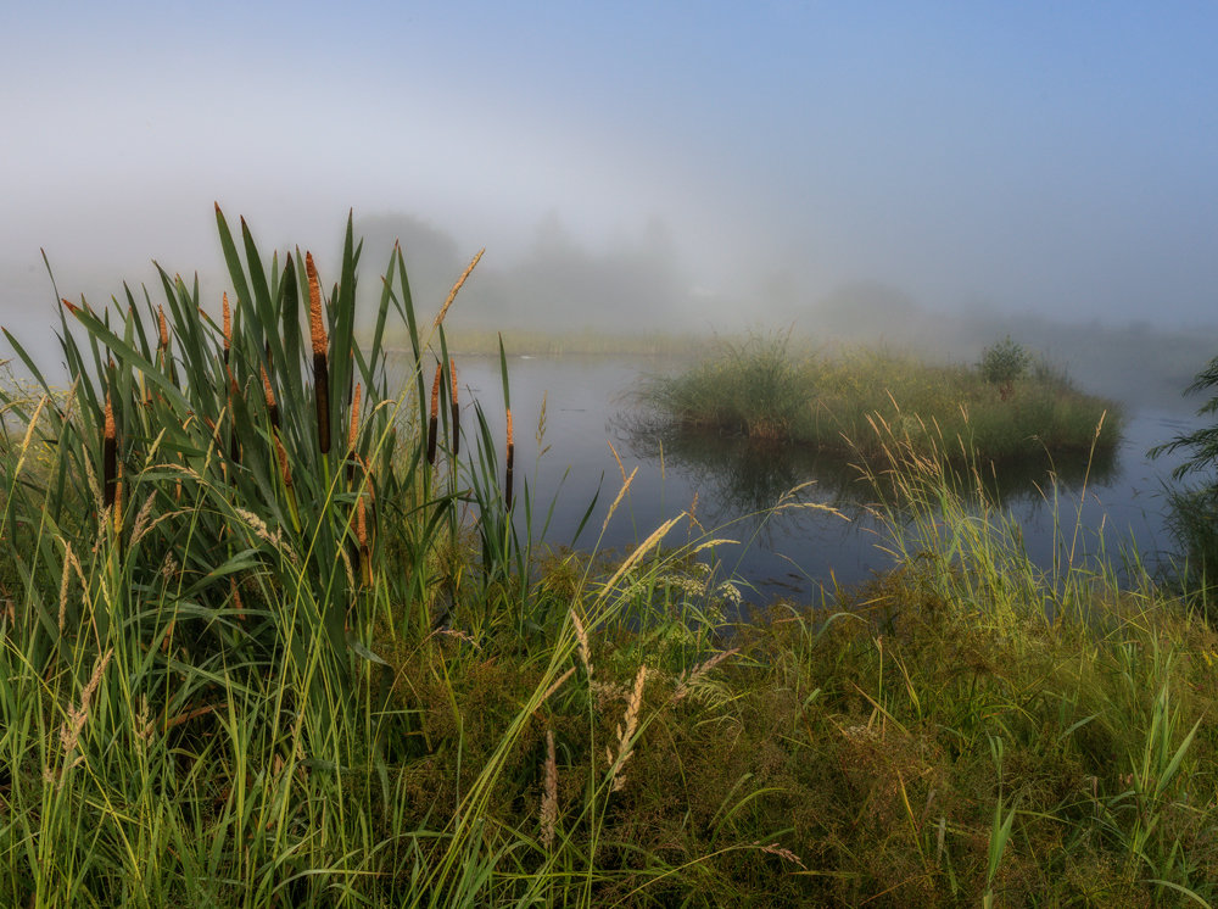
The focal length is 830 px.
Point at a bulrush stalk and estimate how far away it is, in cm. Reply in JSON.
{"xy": [319, 357], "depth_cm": 131.9}
